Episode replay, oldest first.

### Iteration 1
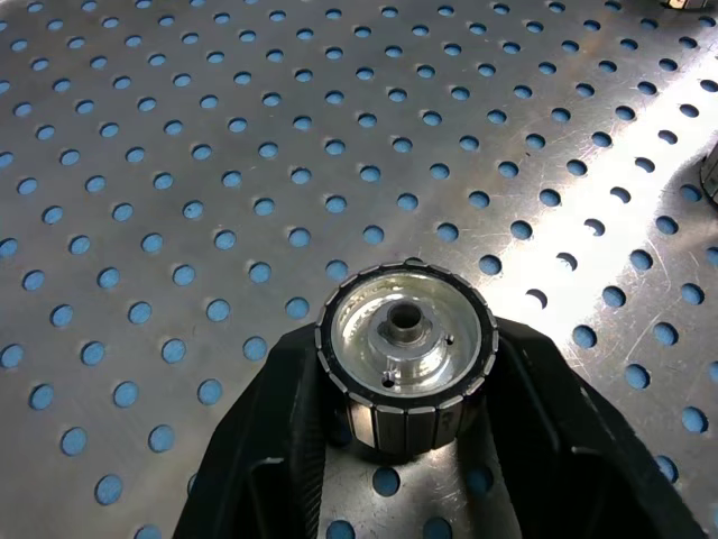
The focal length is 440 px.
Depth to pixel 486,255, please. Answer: 13.1 centimetres

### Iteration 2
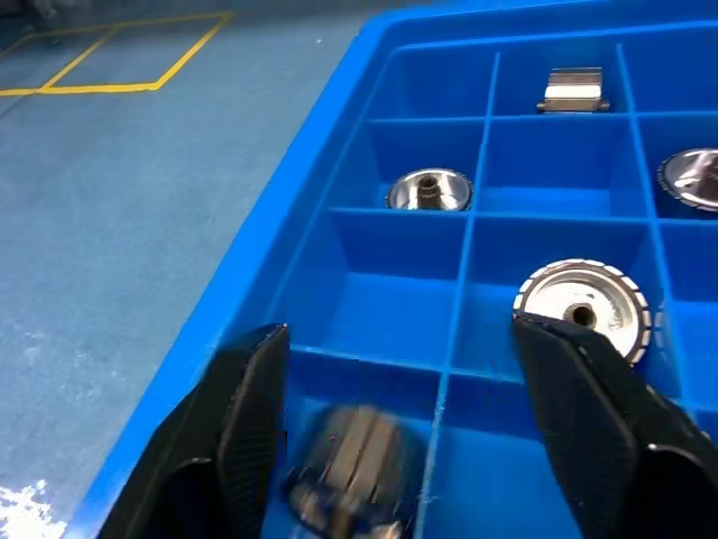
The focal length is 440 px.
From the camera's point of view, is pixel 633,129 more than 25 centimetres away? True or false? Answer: False
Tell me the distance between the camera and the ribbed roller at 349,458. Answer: 12.2 centimetres
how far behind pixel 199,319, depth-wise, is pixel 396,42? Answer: 10.9 centimetres
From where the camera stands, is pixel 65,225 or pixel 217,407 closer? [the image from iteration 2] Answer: Pixel 217,407
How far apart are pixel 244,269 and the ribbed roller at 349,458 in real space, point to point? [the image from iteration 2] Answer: 6.3 centimetres
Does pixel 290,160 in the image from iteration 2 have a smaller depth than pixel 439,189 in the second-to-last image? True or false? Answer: False
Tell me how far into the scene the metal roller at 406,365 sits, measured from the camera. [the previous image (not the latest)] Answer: 8.8 centimetres
